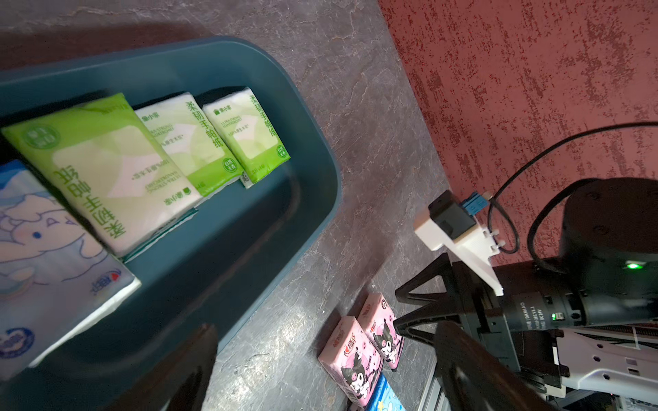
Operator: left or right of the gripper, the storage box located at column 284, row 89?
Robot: Left.
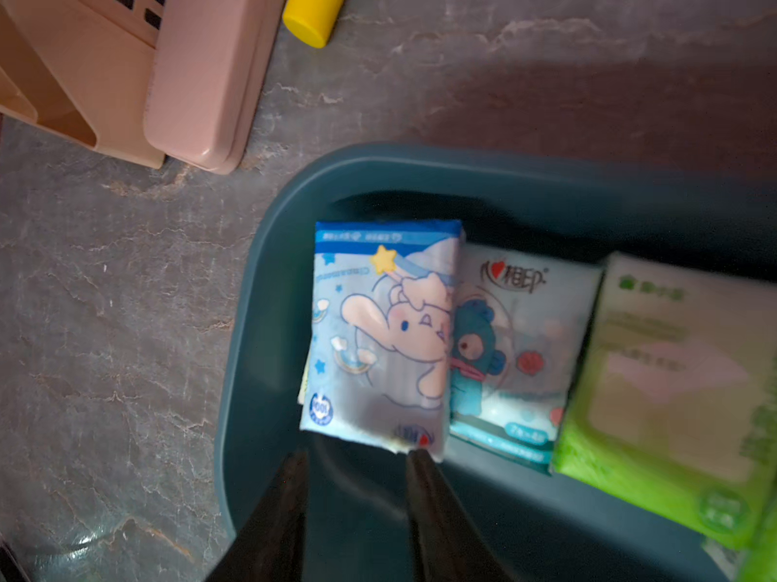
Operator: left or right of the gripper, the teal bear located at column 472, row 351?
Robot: Right.
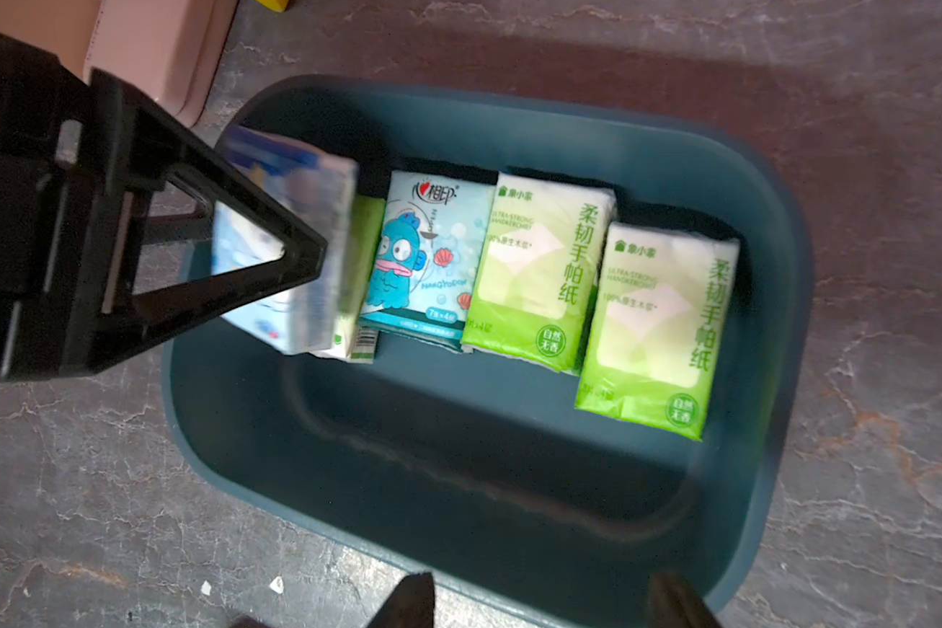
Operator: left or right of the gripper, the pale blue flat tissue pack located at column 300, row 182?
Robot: Left.
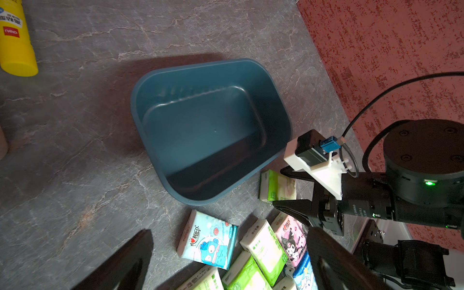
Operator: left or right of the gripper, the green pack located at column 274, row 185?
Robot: Right.
